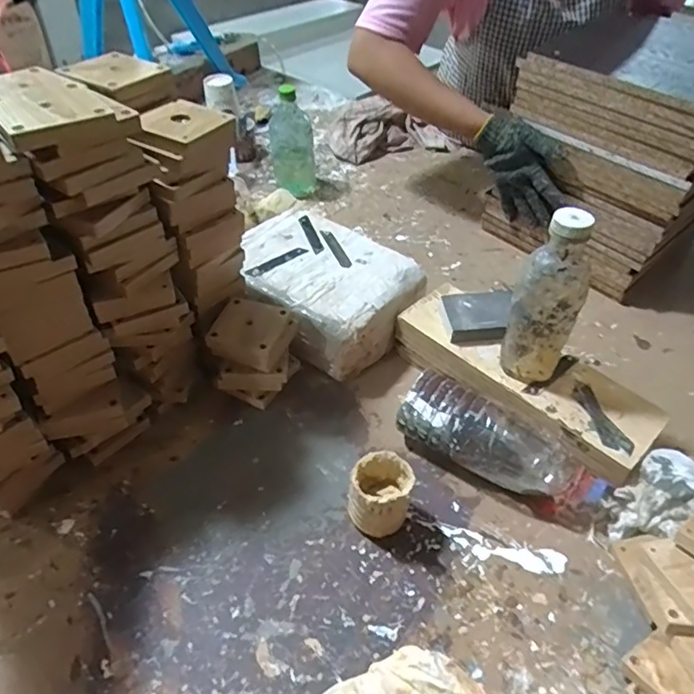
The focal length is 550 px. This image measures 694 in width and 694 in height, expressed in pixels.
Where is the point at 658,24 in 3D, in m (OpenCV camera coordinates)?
(0.497, -0.514, 0.875)

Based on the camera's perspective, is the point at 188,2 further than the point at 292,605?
Yes

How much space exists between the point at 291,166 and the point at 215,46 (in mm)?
506

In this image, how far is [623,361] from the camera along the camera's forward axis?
0.805 m

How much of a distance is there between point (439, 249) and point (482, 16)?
1.376 ft

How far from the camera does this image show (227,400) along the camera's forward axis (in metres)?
0.720

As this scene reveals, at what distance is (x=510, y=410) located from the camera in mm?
661

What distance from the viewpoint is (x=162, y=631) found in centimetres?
51.0

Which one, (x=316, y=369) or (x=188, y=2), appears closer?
(x=316, y=369)

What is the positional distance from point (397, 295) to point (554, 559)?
379 mm

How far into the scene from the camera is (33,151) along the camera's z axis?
42.9cm

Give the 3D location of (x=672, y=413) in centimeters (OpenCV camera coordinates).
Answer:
(44.3, 9.0, 74.6)

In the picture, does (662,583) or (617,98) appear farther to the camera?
(617,98)

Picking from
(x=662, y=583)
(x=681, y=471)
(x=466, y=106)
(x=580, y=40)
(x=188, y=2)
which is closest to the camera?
(x=662, y=583)

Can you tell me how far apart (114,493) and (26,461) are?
96 millimetres

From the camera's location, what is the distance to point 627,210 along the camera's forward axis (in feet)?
2.655

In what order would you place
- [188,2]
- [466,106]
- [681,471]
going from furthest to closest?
[188,2] > [466,106] > [681,471]

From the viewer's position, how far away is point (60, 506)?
0.588 meters

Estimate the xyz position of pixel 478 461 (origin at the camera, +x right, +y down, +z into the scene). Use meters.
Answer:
(0.149, 0.130, 0.623)

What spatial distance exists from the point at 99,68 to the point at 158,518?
47.6cm

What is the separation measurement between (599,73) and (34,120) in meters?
0.705

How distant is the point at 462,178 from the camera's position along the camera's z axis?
1101 mm

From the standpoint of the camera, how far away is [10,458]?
531mm
